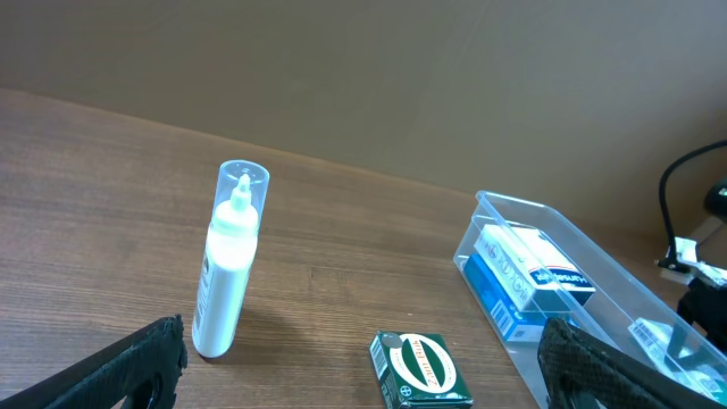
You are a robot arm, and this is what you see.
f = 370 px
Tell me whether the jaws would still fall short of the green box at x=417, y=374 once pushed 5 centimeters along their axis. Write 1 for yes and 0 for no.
1

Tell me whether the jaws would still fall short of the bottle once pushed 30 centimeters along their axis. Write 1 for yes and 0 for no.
0

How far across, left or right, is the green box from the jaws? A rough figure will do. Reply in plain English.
Measured sideways from the fingers, the position of the green box is 4 centimeters to the right.

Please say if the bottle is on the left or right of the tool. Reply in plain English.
Horizontally, the bottle is offset from the gripper to the left.

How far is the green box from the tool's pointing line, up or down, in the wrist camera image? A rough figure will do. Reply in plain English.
To line the gripper up with the green box in its own frame, it must move 16 centimeters down.

